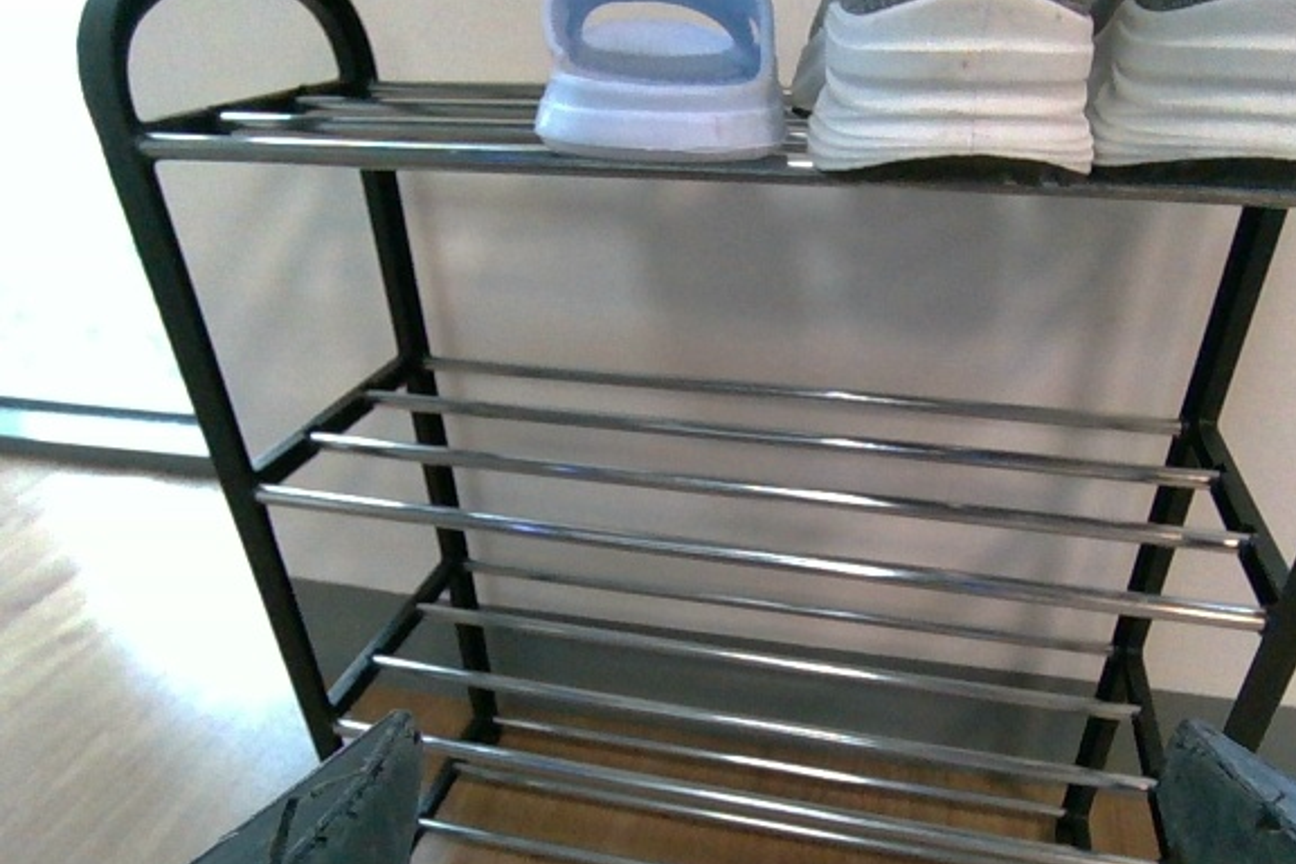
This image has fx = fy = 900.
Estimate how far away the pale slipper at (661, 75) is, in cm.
32.5
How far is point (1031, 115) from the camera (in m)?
0.269
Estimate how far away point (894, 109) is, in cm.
27.4
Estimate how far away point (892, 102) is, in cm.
27.3
